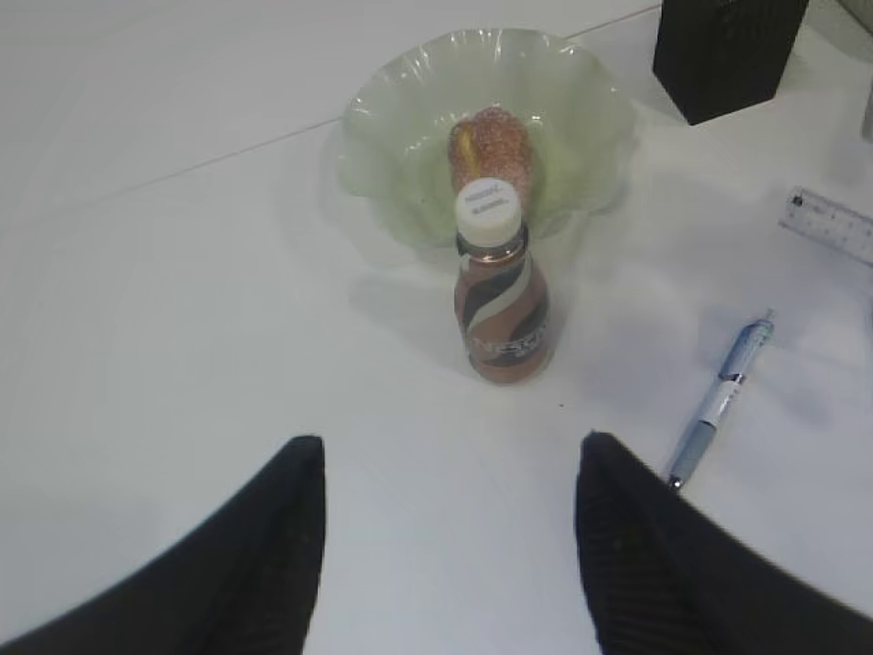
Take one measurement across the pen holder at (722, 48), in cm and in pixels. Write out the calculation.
True size: about 9.7 cm
Edge pixels: (654, 62), (786, 62)
Apparent size = 786 - 654 = 132 px
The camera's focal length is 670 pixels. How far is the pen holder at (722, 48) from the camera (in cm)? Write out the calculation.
Distance = focal length * true size / apparent size = 670 * 9.7 / 132 = 49.2 cm
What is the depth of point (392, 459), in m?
0.433
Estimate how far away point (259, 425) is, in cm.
46.0
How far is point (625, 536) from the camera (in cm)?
9.3
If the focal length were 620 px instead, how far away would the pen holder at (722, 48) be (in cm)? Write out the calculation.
Distance = focal length * true size / apparent size = 620 * 9.7 / 132 = 45.6 cm
